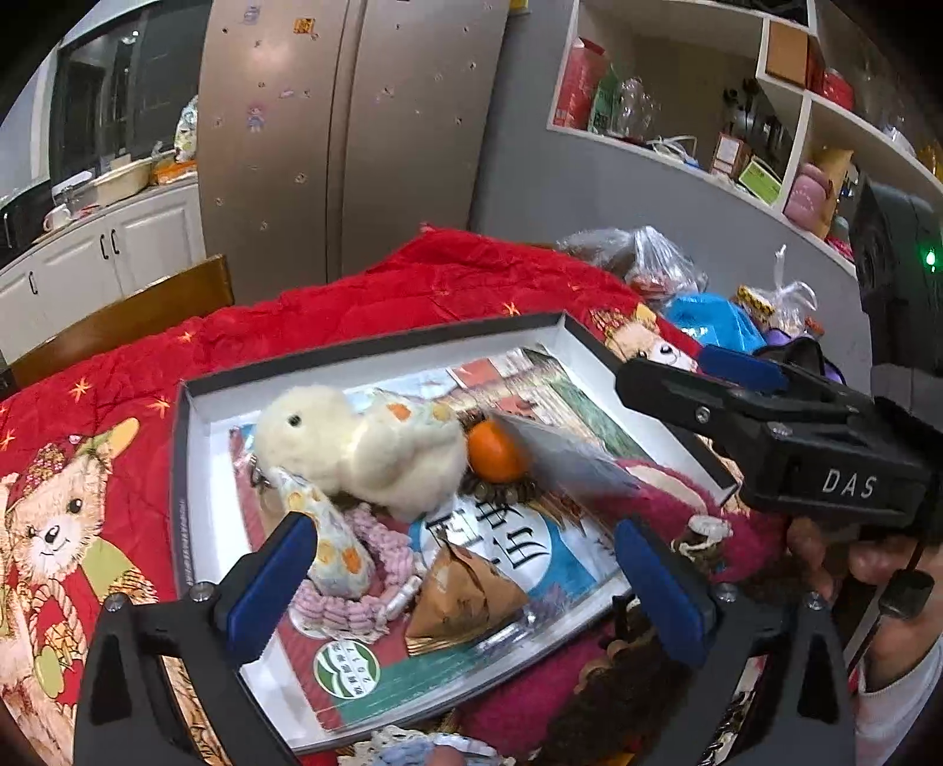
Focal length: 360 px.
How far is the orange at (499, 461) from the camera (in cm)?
19.8
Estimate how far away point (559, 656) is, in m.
0.113
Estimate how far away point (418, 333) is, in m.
0.256
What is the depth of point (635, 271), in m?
0.493
